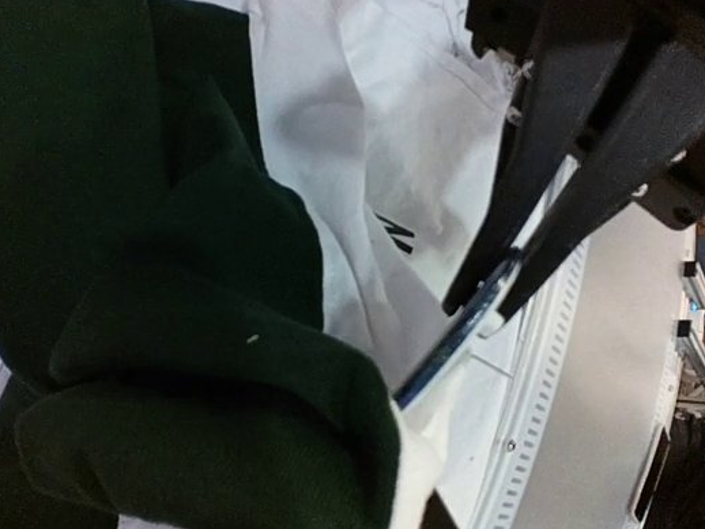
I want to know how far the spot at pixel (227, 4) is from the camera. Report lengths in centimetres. Roughly 20.2 centimetres.
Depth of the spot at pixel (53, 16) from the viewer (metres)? 0.145 metres from the camera.
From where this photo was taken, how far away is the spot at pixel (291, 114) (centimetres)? Somewhere near 20.2 centimetres.
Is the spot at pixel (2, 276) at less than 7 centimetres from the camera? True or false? False.
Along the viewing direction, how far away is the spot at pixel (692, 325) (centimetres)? It's roughly 61.4 centimetres from the lens.
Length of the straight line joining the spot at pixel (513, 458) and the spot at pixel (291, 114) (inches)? Best guess: 12.3 inches.
